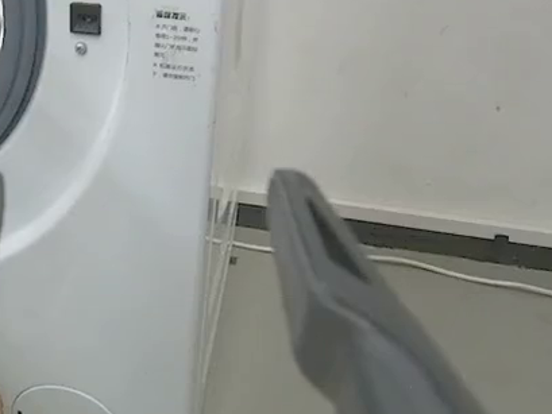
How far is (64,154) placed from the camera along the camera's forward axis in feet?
1.597

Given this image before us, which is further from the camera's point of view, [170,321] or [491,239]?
[491,239]

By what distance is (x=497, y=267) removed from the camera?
1.108 meters

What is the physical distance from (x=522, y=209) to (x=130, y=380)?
70.6cm

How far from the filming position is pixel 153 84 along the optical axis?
0.437m

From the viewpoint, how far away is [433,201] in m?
1.076

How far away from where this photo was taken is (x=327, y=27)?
0.951m

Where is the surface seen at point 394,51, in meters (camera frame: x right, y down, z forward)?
(0.160, -0.217, 0.965)

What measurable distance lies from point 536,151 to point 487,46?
0.566ft

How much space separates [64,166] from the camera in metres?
0.491

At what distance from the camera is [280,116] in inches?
40.21

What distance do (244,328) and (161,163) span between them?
1.622 feet

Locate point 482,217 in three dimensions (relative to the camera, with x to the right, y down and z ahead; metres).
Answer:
(0.298, 0.012, 1.085)

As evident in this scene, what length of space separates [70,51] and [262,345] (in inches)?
21.61

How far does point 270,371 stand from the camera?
0.857 metres

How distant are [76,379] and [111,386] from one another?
32 mm

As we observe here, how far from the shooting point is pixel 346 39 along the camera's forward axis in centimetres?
95.8

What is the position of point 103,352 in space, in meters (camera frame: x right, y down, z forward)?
(-0.146, 0.125, 0.560)

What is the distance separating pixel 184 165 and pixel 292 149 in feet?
1.927
